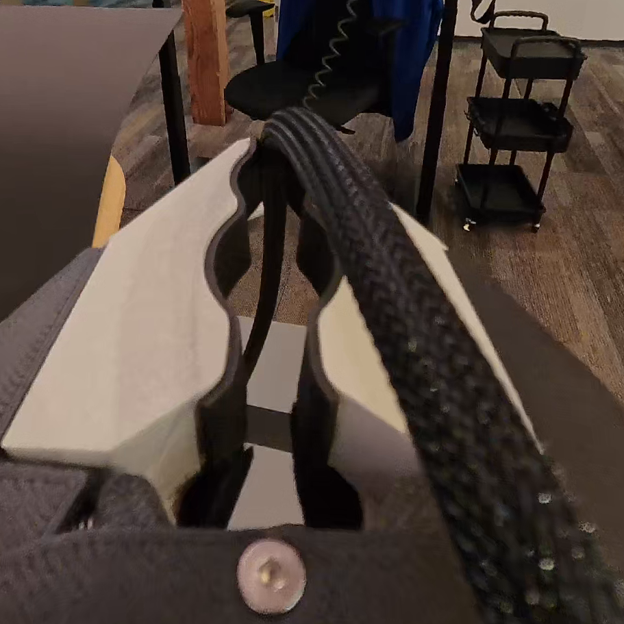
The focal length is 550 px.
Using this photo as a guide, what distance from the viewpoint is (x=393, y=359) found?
2.94 inches

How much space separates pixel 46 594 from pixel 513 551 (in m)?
0.043

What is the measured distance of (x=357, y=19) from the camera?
1.853 m

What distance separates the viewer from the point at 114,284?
85 millimetres

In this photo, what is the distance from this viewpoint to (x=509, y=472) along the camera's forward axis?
6.9 centimetres

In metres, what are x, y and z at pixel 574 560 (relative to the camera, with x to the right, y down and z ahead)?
(0.025, 0.022, 0.062)

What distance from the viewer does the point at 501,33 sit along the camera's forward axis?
1.927 metres

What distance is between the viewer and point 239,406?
0.083m

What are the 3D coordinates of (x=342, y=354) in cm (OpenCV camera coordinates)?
(0.4, 0.5, 7.9)

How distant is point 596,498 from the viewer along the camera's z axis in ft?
0.224

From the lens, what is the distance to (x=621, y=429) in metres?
0.075

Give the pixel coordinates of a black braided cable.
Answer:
(416, 308)
